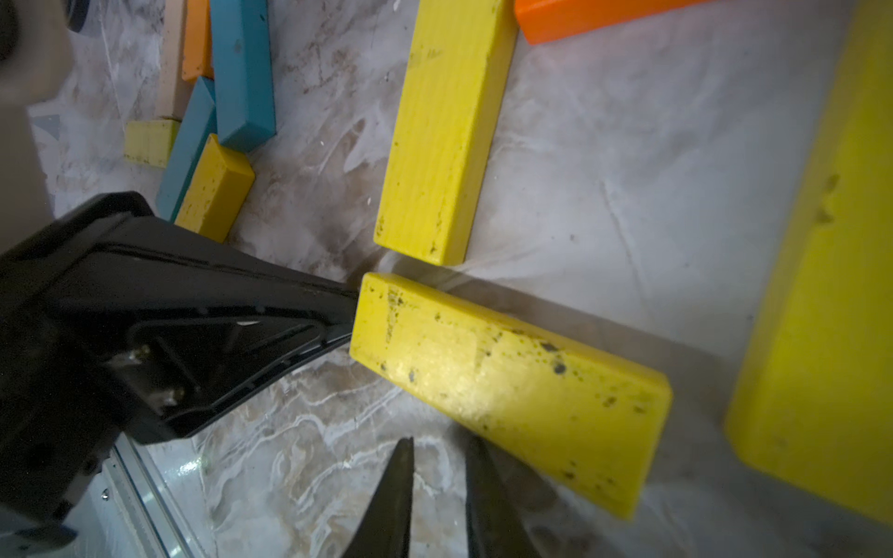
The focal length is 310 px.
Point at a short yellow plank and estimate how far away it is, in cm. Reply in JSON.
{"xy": [224, 175], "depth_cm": 16.0}
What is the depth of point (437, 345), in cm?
8.9
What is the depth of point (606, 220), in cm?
8.1
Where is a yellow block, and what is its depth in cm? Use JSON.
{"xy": [466, 31], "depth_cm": 8.7}
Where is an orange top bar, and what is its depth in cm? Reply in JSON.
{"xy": [550, 20], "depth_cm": 8.1}
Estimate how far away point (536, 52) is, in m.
0.09
